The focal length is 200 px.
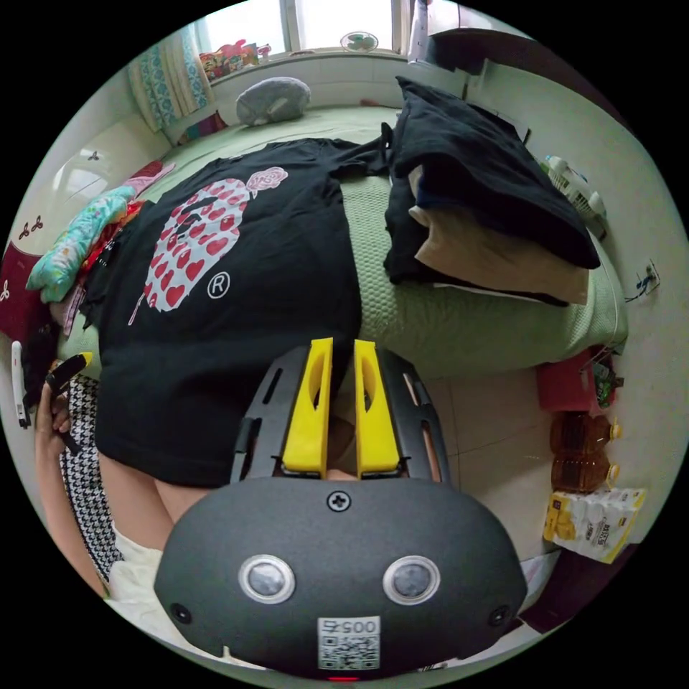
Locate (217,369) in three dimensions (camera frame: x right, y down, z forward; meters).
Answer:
(-0.153, 0.027, 0.209)

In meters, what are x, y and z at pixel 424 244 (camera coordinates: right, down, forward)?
(0.076, -0.101, 0.173)

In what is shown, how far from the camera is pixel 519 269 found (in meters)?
0.17

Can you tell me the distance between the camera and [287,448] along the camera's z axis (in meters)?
0.06

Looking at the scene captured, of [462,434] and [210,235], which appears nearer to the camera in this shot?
[210,235]

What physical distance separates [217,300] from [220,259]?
7.7 centimetres

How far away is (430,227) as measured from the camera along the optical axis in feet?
0.53

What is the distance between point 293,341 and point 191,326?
0.16 meters

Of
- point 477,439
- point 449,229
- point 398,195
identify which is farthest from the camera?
point 477,439

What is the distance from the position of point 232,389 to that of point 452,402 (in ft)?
2.23

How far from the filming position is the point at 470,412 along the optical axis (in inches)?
24.43

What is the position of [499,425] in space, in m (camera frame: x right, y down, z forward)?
(0.575, 0.295, 0.592)

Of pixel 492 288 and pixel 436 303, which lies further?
pixel 436 303

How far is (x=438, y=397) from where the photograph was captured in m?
0.65

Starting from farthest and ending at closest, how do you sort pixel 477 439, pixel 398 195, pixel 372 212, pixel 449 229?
pixel 477 439 → pixel 372 212 → pixel 398 195 → pixel 449 229

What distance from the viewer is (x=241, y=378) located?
20.8cm

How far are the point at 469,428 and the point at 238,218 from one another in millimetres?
883

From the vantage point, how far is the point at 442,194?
0.442 ft

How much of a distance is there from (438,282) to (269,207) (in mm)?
311

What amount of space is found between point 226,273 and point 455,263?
11.41 inches

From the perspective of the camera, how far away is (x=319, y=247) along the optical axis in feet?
0.81

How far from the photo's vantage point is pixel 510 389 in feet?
2.05

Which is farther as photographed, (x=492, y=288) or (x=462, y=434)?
(x=462, y=434)
